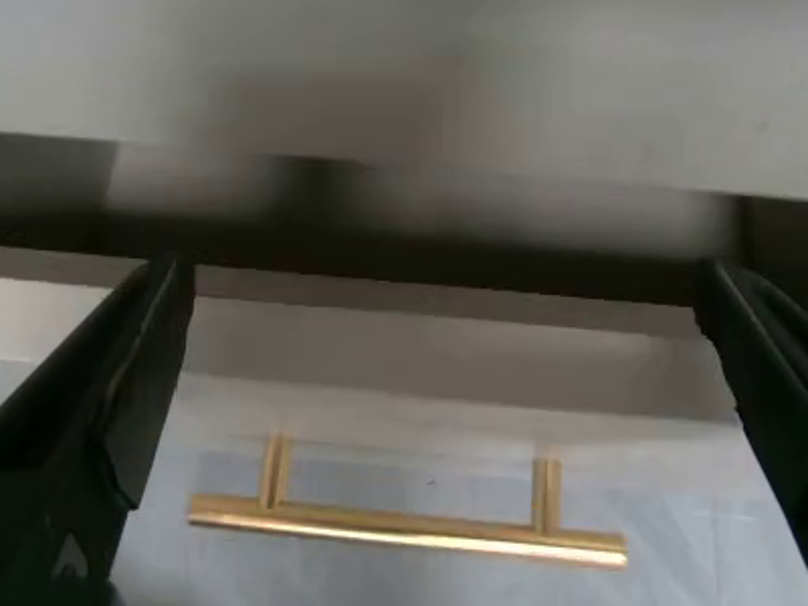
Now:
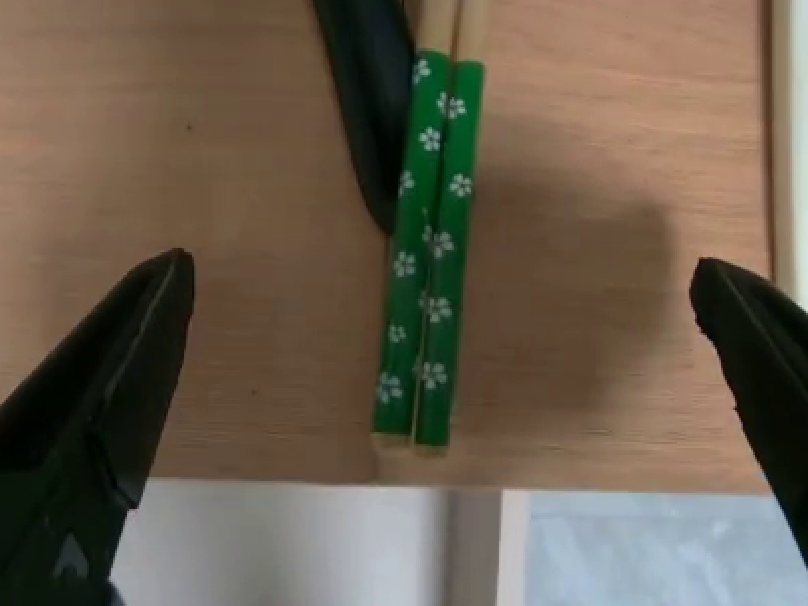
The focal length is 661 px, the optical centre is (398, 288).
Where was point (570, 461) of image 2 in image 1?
out of view
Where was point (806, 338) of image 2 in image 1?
on the gripper
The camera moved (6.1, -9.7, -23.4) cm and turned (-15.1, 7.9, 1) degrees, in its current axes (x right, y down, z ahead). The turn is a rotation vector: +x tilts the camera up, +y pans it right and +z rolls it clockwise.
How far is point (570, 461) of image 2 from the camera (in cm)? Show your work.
Match in image 1: out of view, so can't triangulate
Depth by eye ≈ 15.0 cm
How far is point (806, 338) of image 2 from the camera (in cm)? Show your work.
Match in image 1: it moves with the camera, so can't triangulate
Depth by eye ≈ 10.6 cm
